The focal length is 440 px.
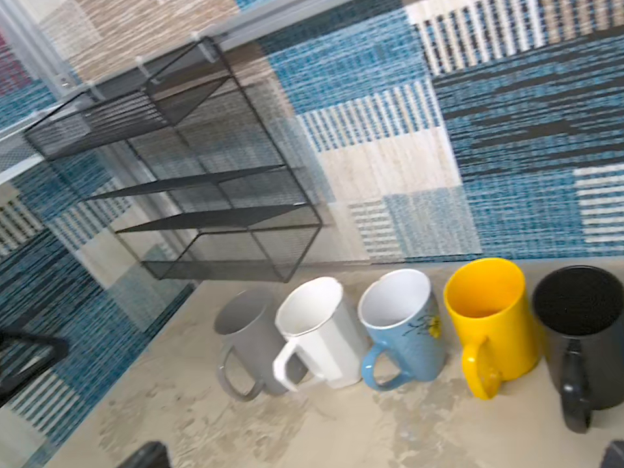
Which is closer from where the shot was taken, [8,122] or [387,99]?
[387,99]

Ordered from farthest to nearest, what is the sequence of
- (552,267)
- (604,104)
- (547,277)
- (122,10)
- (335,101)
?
(122,10)
(335,101)
(552,267)
(604,104)
(547,277)

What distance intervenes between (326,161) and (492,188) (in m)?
0.251

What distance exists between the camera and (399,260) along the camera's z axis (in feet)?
2.335

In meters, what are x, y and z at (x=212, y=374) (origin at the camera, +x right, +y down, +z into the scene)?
(-0.142, 0.199, 0.706)

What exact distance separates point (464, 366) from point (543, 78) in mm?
299

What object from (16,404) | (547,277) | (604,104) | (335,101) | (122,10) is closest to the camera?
(547,277)

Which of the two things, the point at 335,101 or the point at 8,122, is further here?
the point at 8,122

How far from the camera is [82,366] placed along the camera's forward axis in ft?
2.832

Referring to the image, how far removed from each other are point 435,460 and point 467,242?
0.300 metres

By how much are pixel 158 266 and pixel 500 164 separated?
0.601 meters

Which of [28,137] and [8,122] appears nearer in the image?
[28,137]

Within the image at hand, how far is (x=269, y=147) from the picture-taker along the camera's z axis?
28.12 inches

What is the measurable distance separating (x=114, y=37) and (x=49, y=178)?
26.8 cm

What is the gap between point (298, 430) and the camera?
537 millimetres

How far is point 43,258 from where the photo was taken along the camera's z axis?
0.828 m

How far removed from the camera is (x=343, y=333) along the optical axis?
0.496 m

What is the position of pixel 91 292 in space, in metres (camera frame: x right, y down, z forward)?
(-0.387, 0.097, 0.880)

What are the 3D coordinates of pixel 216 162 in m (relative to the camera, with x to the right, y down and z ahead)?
(-0.155, -0.117, 0.795)

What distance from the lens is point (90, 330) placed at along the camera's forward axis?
34.55 inches

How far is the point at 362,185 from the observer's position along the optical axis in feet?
2.179

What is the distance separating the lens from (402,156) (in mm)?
595

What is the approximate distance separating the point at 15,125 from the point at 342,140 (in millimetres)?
525
